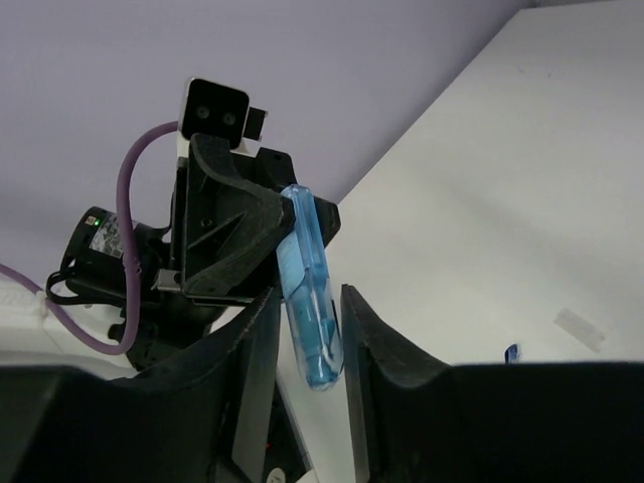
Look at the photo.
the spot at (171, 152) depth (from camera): 24 in
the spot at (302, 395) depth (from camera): 20 in
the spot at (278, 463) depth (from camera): 18 in
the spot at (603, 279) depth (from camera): 13 in
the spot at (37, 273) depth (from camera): 25 in
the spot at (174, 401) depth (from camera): 2 in
